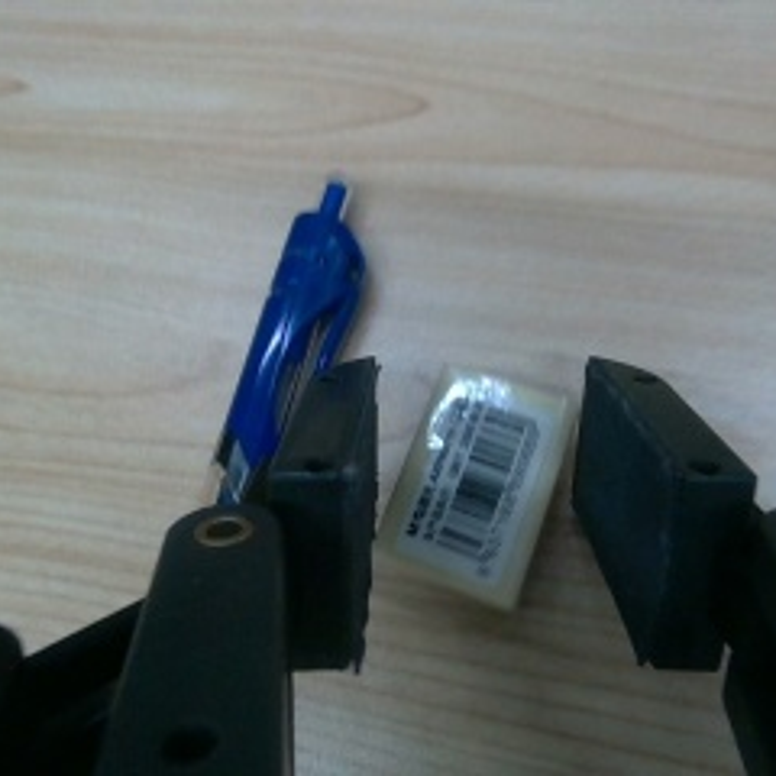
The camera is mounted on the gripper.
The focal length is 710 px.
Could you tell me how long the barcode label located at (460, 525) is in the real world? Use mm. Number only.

24

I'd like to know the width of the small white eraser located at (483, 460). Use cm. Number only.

2

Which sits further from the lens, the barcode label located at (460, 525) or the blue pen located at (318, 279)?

blue pen

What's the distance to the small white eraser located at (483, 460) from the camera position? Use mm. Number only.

105

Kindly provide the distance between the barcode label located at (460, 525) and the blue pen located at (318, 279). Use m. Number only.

0.05

